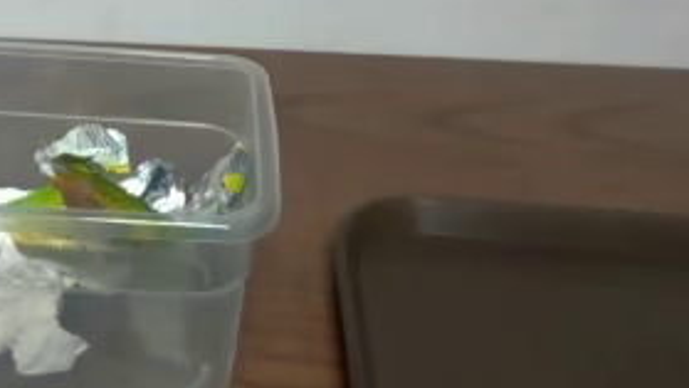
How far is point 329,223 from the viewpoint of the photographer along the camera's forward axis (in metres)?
0.432

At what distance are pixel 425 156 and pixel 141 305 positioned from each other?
0.271 meters

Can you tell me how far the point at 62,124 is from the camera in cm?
35.1

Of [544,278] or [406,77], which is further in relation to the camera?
[406,77]

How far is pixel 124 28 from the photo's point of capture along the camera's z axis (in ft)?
1.903

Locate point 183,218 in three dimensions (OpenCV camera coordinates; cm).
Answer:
(-5.1, 0.8, 24.8)

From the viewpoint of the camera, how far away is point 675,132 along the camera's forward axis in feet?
1.903

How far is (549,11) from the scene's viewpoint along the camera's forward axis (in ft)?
2.068

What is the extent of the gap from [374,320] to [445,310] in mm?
35

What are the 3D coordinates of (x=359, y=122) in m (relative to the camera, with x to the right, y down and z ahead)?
(0.007, -0.047, 0.532)

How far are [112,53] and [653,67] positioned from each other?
0.471 metres

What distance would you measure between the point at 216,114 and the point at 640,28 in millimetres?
412

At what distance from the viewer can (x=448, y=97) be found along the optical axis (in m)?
0.581

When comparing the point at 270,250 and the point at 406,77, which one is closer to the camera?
the point at 270,250

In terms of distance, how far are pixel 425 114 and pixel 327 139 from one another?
79 millimetres

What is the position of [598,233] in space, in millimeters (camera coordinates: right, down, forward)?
(128, 20, 446)

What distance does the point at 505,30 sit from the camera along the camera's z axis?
2.078 ft

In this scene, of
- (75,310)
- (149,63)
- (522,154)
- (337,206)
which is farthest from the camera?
(522,154)

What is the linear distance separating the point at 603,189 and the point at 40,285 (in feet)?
1.152

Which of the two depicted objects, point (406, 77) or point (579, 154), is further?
point (406, 77)

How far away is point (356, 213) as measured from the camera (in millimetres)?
416

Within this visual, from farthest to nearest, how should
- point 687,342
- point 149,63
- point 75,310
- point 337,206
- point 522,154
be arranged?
1. point 522,154
2. point 337,206
3. point 687,342
4. point 149,63
5. point 75,310

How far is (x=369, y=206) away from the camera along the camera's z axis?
1.385 feet
